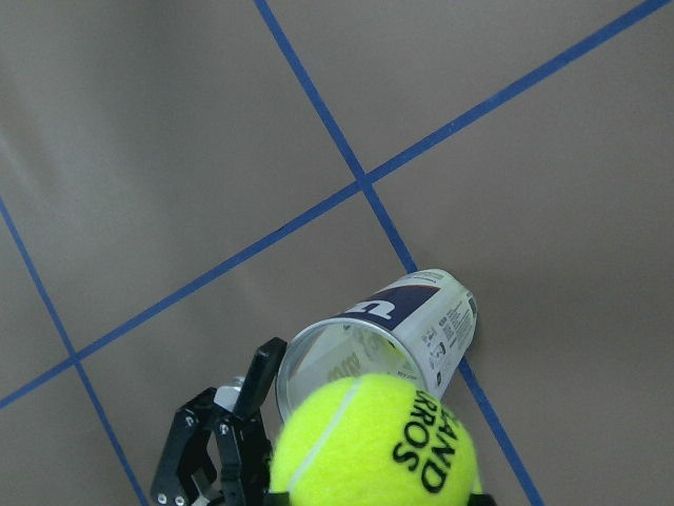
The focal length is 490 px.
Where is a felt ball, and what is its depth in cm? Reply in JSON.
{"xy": [369, 442], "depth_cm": 13.0}
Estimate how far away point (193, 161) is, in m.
0.477
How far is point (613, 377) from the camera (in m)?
0.373
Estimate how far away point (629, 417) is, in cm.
37.1
